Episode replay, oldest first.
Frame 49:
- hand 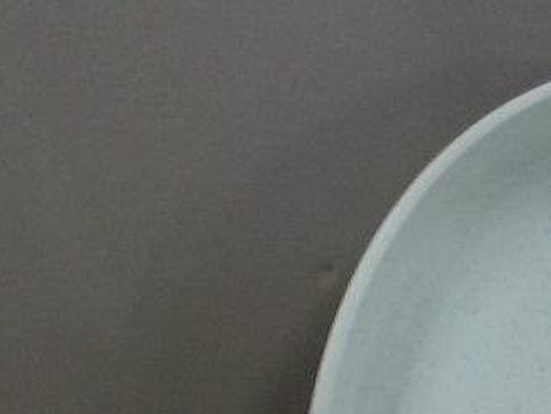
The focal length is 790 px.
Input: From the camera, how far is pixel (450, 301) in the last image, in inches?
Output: 6.6 in
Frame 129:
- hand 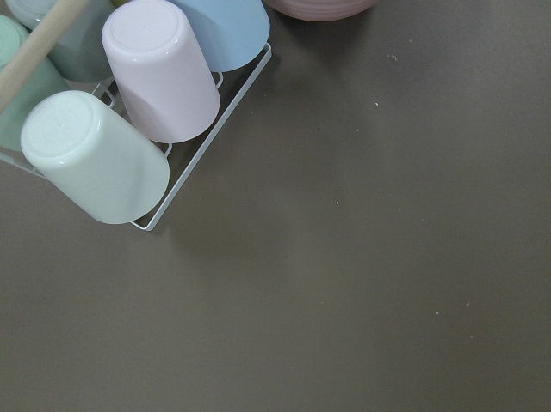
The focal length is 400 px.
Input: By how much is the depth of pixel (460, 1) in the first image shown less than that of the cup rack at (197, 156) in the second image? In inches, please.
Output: 8.3 in
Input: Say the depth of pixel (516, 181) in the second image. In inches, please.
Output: 15.3 in
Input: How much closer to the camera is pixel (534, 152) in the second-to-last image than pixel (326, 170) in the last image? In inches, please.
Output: 9.0 in
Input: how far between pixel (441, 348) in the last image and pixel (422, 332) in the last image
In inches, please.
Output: 0.9 in
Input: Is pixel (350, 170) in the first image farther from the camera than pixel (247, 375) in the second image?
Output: No
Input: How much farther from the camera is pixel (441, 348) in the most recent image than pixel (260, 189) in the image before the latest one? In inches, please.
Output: 7.9 in
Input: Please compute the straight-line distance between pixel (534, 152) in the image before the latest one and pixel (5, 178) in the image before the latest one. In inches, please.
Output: 4.3 in
